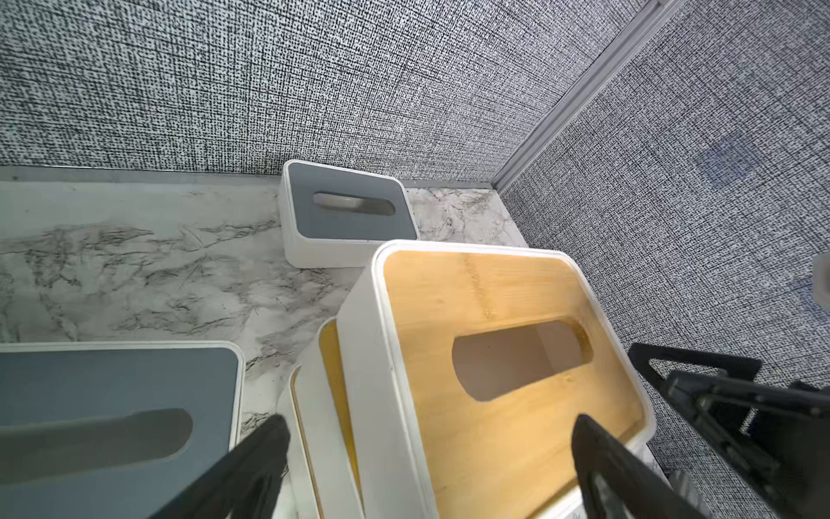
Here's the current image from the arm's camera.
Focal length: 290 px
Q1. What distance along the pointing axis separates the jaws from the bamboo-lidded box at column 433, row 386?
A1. 2.0 centimeters.

